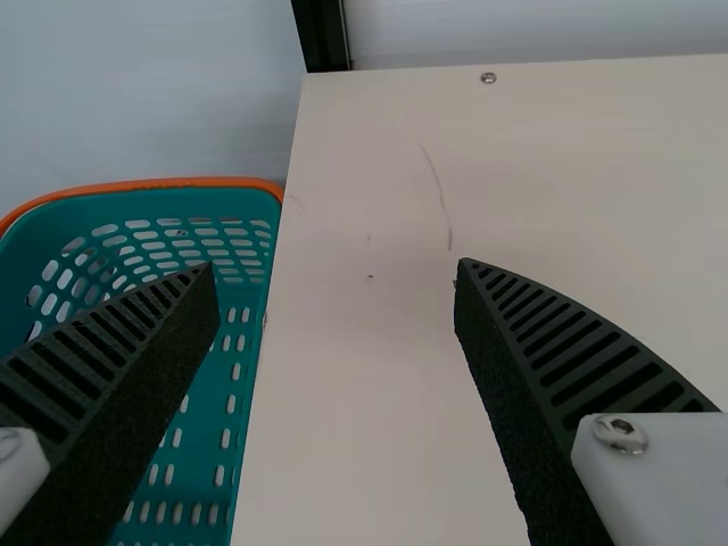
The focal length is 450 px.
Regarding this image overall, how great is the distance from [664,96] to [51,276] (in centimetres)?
58.2

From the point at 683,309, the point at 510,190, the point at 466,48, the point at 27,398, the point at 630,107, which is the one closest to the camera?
the point at 27,398

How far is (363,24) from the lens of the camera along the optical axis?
16.43 inches

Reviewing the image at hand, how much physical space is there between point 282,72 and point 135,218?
0.716ft

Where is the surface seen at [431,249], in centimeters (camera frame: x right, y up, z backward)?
(4.8, 1.2, -31.3)

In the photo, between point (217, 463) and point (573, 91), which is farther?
point (217, 463)

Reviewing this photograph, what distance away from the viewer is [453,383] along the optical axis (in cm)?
26.9

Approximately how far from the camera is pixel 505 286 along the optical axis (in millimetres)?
108

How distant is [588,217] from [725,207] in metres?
0.096

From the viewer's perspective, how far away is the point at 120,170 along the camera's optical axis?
0.614 meters

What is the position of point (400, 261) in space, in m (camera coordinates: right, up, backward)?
(0.026, 0.004, -0.311)

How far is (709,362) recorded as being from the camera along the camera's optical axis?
0.862 ft

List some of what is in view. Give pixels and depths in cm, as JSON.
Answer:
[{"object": "basket", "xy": [233, 377], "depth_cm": 51.0}]

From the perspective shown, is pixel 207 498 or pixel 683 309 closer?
pixel 683 309

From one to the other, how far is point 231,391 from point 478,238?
13.31 inches

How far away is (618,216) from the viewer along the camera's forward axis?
31.4 cm

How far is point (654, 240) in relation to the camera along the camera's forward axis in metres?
0.303

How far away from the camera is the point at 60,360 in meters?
0.086
